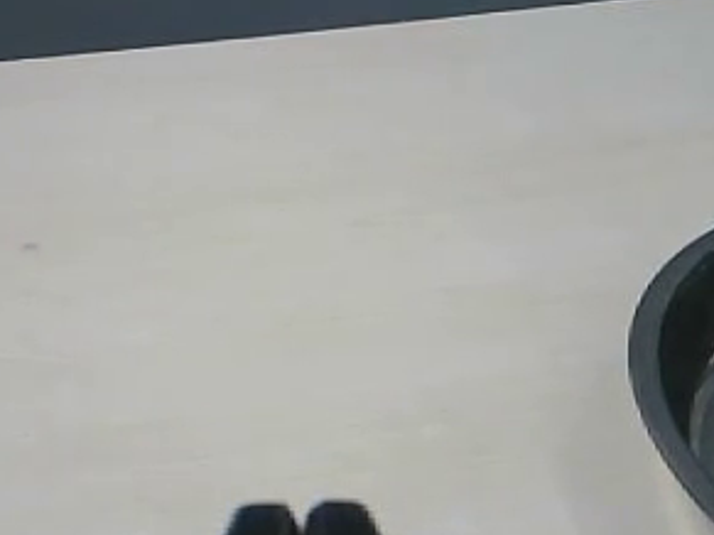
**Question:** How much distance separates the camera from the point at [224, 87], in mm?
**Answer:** 631

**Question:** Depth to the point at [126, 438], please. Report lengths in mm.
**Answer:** 400

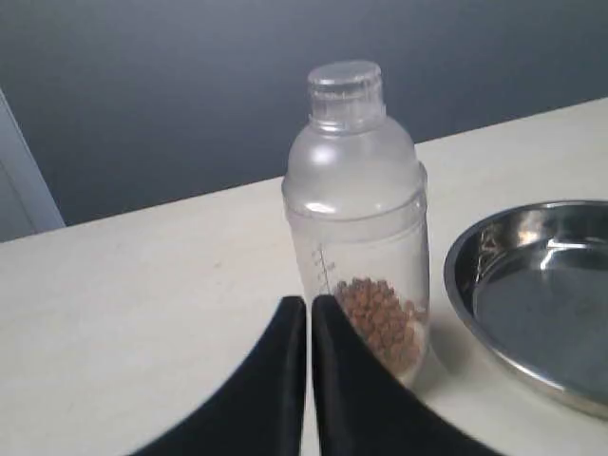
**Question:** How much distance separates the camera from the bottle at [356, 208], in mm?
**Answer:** 256

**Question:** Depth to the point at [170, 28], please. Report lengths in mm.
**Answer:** 886

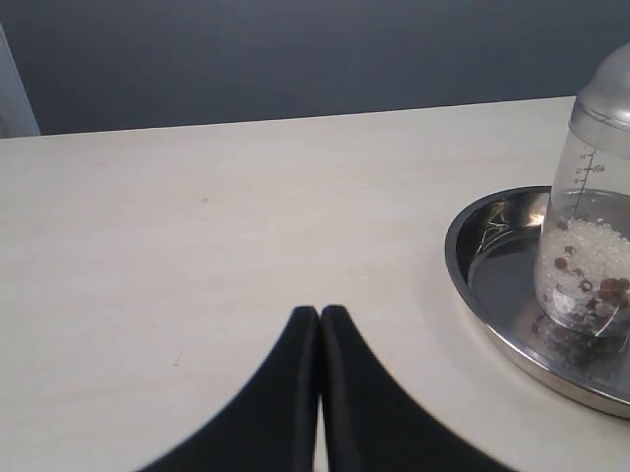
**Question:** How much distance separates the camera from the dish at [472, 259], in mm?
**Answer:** 411

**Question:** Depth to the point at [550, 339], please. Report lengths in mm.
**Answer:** 346

